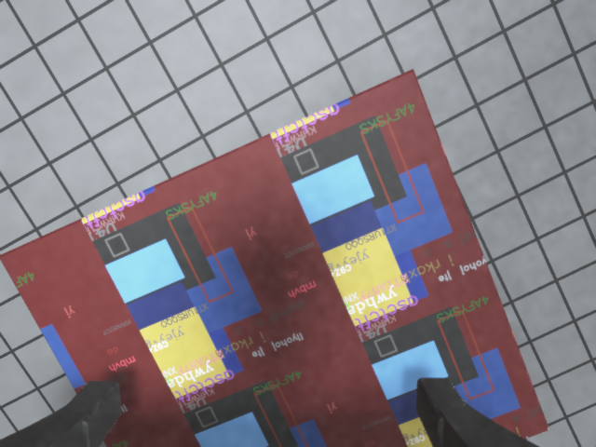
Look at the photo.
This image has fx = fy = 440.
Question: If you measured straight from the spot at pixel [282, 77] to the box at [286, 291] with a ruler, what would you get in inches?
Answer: 3.1 inches

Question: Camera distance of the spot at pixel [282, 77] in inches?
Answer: 6.5 inches

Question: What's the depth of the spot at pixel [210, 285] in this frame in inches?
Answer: 6.0 inches

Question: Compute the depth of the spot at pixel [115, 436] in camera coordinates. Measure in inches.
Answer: 6.5 inches

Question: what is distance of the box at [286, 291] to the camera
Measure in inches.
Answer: 6.0 inches

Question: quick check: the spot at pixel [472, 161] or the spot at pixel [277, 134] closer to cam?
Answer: the spot at pixel [277, 134]

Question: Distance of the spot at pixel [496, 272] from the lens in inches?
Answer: 7.0 inches

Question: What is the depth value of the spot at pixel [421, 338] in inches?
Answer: 6.1 inches

